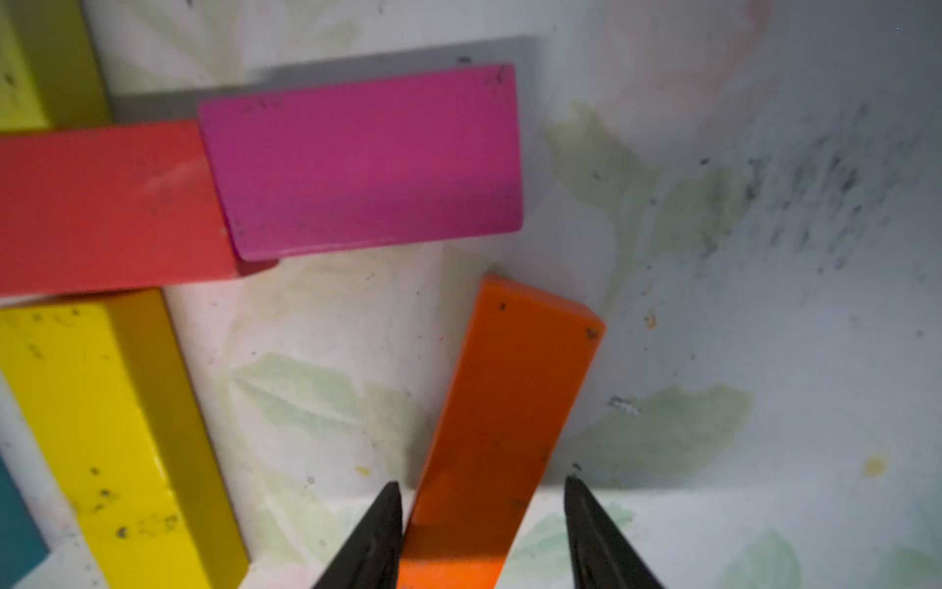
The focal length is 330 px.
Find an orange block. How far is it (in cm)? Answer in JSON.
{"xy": [535, 336], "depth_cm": 7.2}
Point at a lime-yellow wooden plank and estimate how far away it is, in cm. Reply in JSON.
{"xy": [93, 369], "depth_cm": 7.8}
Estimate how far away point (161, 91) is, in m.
0.07
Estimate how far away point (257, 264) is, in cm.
7.6
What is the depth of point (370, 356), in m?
0.09
